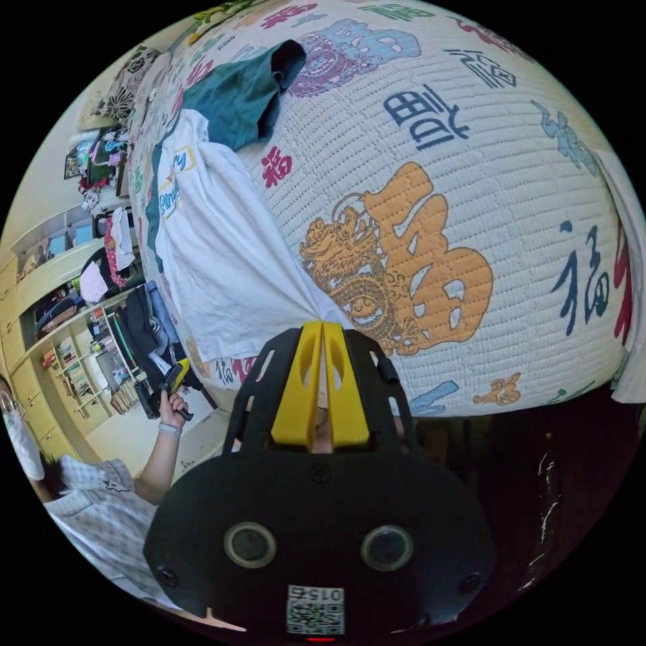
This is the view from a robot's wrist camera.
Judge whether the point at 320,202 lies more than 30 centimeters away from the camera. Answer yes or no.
No.
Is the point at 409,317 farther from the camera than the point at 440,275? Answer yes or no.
Yes.
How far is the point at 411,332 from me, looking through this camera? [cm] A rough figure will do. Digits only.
16
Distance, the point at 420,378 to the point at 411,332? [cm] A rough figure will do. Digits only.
5
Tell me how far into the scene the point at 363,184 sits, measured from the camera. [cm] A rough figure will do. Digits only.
12
